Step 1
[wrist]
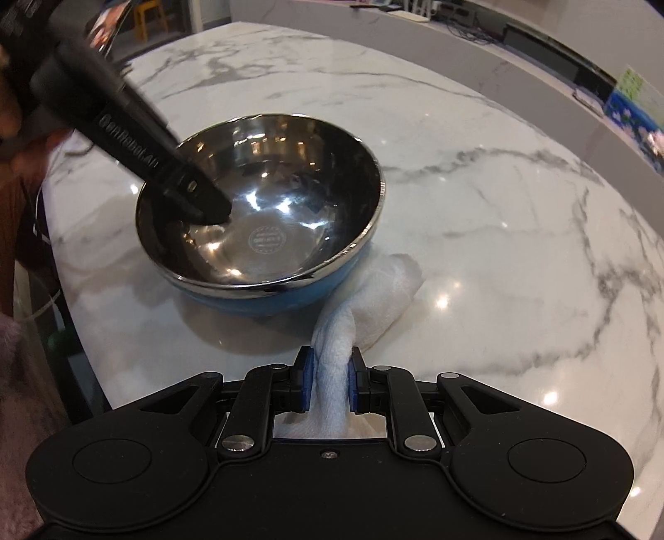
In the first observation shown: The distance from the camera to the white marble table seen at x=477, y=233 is 23 centimeters.
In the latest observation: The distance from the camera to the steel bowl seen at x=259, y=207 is 18 centimeters.
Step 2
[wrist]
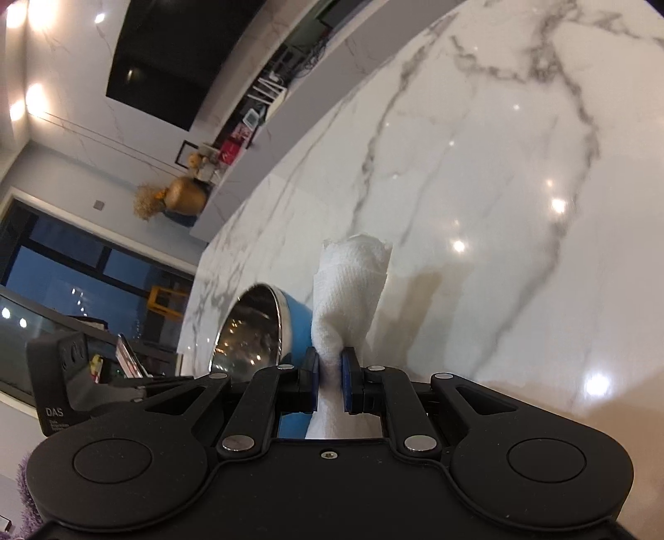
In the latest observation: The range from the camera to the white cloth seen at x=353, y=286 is 14 centimeters.
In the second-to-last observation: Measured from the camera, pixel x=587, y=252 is 23 centimeters away.
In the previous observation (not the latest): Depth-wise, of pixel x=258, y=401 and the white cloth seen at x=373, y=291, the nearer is pixel x=258, y=401.
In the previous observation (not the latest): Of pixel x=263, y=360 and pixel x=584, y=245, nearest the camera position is pixel x=263, y=360.
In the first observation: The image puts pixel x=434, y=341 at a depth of 18 centimeters.
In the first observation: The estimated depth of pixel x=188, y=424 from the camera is 6 centimeters.
